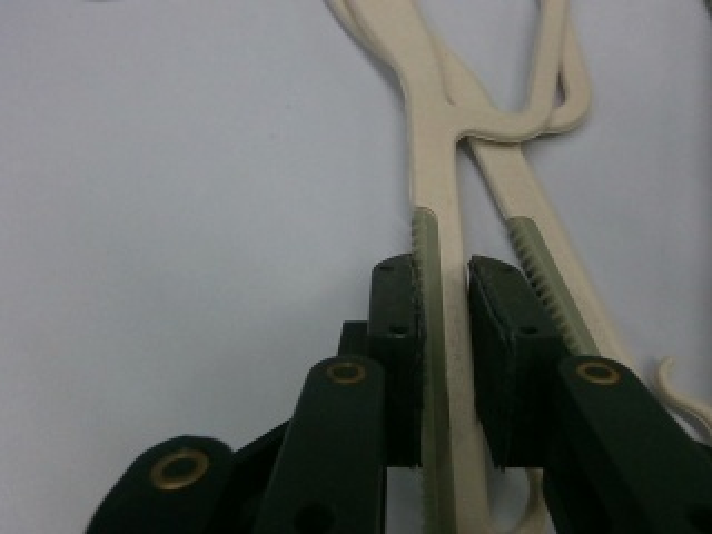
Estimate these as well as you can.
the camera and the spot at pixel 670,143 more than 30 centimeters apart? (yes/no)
No.
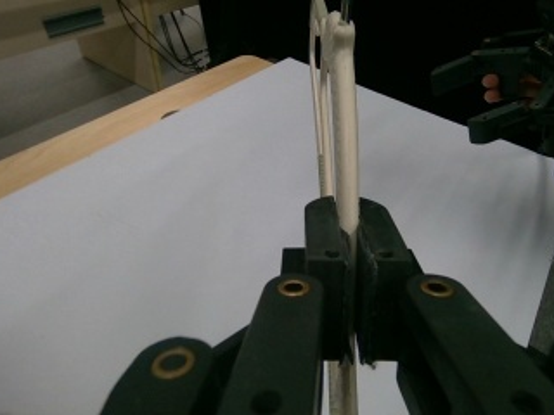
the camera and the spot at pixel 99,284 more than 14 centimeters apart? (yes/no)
Yes.
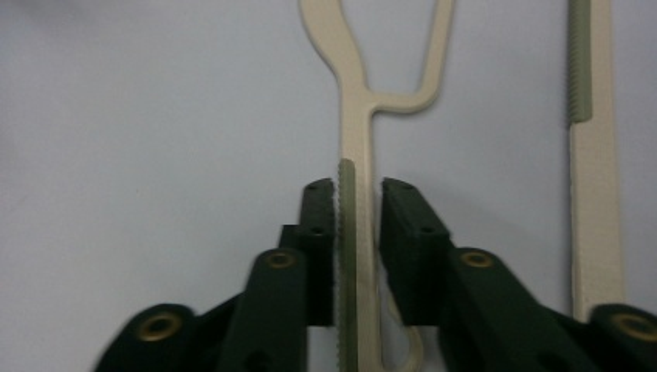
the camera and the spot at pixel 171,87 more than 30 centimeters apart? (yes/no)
No.
